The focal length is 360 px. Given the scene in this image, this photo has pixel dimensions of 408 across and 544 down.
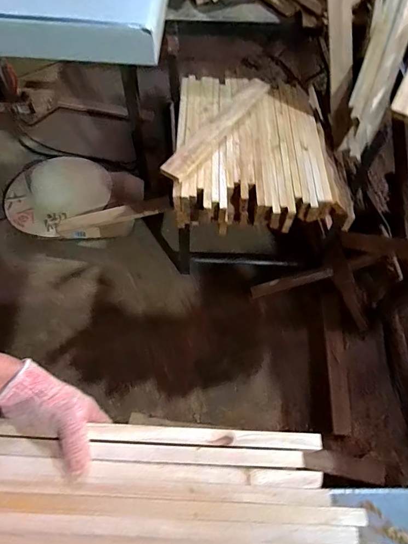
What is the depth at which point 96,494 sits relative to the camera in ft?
1.373

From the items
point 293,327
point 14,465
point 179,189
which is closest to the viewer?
point 14,465

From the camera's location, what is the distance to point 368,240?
3.946ft

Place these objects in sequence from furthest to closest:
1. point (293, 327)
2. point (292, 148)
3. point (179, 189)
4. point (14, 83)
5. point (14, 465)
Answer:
point (14, 83) → point (293, 327) → point (292, 148) → point (179, 189) → point (14, 465)

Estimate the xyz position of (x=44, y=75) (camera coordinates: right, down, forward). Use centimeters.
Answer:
(-78.4, -96.5, 180.7)

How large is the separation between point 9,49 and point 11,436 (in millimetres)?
586

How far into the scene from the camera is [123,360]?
1.264 metres

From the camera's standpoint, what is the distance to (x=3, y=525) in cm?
39.8

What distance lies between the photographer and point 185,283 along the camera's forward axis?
137.0 centimetres

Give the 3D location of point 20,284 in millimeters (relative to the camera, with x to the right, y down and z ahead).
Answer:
(-688, 49, 1375)

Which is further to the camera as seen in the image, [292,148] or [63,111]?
[63,111]

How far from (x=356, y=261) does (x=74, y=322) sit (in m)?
1.070

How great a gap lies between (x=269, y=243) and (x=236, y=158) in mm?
480

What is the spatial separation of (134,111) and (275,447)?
1.446 metres

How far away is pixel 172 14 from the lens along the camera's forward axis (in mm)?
1041

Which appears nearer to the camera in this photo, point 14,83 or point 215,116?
point 215,116

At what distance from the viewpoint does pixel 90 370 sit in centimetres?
124.4

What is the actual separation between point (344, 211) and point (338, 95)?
35.5cm

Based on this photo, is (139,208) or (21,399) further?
(139,208)

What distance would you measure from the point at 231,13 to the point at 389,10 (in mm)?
429

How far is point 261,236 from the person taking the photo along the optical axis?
135.8 centimetres

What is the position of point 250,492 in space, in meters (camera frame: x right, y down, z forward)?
(0.057, 0.266, 0.431)

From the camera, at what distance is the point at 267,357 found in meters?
1.225
